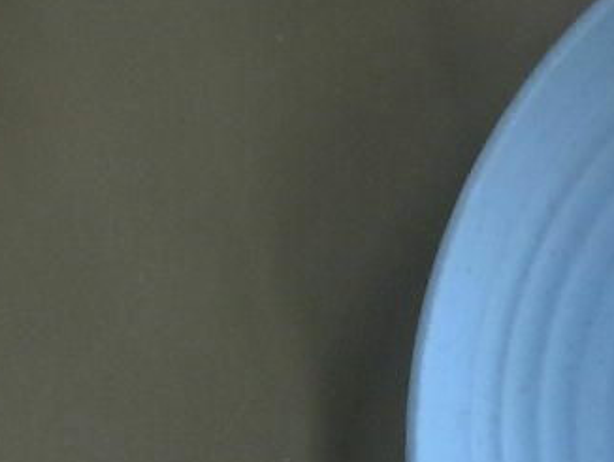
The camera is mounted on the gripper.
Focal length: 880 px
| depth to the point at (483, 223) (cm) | 16.5 |
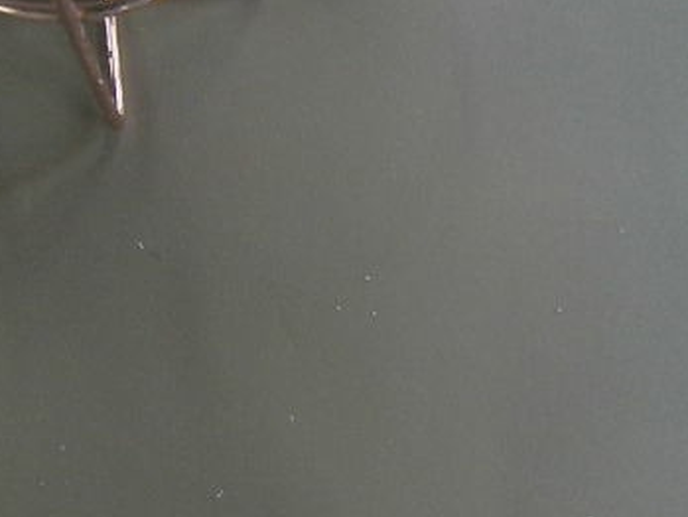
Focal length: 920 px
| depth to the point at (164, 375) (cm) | 23.8 |
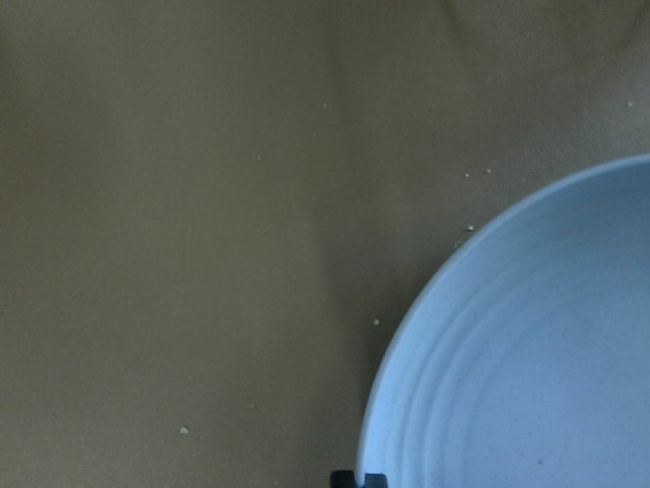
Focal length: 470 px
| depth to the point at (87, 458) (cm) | 16.9 |
